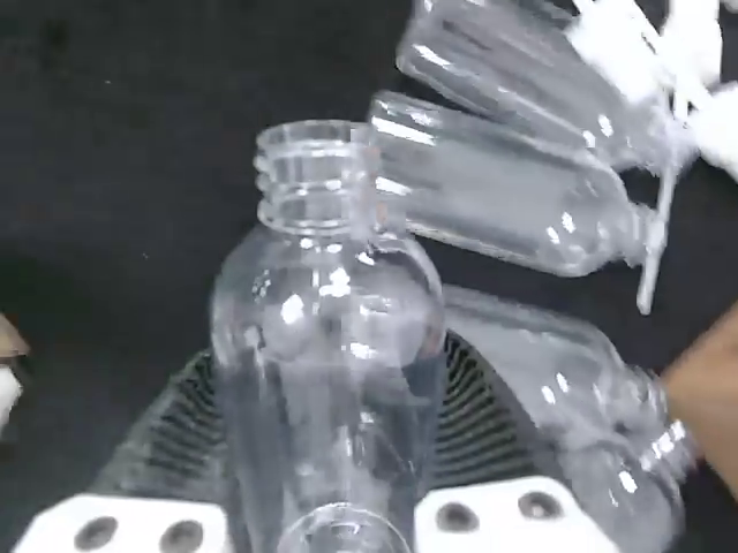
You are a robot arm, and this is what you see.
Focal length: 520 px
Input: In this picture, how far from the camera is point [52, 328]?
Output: 0.196 metres from the camera.
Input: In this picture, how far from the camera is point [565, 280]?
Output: 0.210 metres from the camera.
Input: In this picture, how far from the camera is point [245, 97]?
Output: 0.212 metres from the camera.
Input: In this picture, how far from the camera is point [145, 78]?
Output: 0.211 metres from the camera.
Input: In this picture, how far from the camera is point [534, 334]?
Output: 0.194 metres from the camera.
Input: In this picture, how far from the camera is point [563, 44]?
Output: 0.194 metres from the camera.
